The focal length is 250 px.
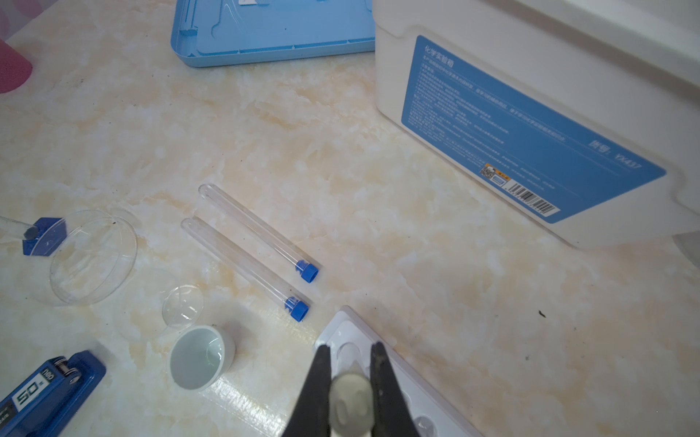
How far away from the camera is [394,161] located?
0.286 metres

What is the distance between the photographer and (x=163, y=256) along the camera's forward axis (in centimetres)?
25.6

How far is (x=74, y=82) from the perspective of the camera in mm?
337

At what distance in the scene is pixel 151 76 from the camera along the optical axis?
33.8cm

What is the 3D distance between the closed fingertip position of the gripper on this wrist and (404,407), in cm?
3.4

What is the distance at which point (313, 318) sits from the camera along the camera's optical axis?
233 mm

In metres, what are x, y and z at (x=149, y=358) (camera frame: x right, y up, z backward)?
(-0.183, -0.120, -0.225)

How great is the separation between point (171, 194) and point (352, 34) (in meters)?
0.308

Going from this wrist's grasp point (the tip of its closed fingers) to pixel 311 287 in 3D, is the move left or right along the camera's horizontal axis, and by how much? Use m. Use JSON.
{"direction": "left", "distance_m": 0.035}

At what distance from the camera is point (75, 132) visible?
30.9cm

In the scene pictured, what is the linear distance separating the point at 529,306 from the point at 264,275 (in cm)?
25.7

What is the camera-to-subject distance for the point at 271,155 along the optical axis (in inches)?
11.53

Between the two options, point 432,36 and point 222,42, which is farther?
point 222,42

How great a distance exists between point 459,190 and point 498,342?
0.475 ft

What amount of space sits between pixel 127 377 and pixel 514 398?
0.342 m

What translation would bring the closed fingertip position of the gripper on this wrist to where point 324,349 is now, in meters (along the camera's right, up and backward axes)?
(-0.008, 0.006, 0.004)

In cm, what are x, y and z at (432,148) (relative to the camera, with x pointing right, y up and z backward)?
(9.6, 7.5, -27.8)

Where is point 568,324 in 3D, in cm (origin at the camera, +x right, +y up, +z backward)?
(20.4, -9.1, -22.7)

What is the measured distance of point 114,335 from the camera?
23.2cm

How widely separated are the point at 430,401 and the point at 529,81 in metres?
0.210

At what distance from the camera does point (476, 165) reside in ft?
0.819

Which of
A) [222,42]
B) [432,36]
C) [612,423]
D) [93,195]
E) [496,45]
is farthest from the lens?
[222,42]

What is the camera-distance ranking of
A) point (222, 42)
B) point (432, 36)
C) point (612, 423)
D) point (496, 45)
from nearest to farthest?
point (496, 45), point (432, 36), point (612, 423), point (222, 42)

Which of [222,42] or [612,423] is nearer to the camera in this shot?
[612,423]

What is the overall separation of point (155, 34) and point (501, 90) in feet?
1.550

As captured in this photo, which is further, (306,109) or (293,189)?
(306,109)

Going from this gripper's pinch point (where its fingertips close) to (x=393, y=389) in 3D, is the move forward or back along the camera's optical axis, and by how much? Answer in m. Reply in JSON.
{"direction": "back", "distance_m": 0.024}
